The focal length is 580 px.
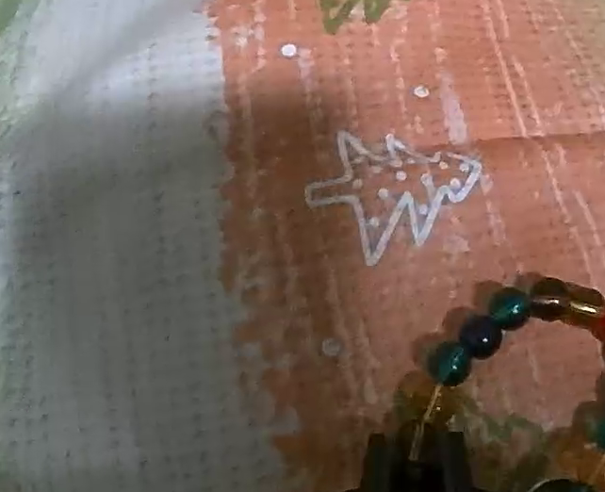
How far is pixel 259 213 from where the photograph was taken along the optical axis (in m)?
0.137

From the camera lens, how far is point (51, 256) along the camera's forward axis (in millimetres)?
137

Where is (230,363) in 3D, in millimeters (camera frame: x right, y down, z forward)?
(-16, 25, 124)

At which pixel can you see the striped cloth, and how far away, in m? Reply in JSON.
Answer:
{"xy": [74, 165], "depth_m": 0.144}

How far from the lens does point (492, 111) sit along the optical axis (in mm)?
146

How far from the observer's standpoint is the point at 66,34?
0.170 metres

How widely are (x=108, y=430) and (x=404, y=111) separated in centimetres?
10.6

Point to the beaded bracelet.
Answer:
(546, 391)

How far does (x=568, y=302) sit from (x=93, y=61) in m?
0.146

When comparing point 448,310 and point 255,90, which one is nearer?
point 448,310

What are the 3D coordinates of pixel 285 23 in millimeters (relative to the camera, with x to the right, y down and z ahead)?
(-7, -61, 152)

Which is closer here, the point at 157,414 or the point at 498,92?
the point at 157,414

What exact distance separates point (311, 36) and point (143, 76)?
4.6 cm

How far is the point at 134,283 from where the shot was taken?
5.24 inches

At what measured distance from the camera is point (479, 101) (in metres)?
0.148

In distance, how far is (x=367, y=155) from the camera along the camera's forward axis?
0.466ft

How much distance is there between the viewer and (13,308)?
132 millimetres

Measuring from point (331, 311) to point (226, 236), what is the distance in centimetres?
3.1

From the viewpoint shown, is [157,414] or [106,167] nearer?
[157,414]
